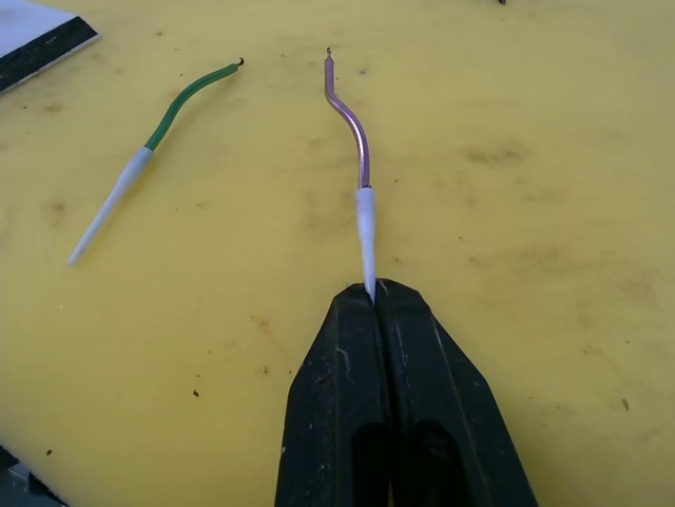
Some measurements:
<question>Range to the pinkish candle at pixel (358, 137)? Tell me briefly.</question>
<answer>Maybe 13.2 centimeters.</answer>
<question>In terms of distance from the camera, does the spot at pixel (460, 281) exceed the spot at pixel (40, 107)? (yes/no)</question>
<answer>No</answer>
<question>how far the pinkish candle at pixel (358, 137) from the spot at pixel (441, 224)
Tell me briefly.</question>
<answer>roughly 4.2 centimeters</answer>
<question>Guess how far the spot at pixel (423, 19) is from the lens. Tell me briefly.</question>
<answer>It's 17.8 centimeters away.</answer>
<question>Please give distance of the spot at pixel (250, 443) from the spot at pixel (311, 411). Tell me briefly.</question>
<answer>About 2.6 centimeters.</answer>
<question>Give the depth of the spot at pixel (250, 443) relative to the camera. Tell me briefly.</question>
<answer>It's about 8.1 centimeters away.</answer>
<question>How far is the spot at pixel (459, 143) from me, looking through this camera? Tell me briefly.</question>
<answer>It's 13.0 centimeters away.</answer>
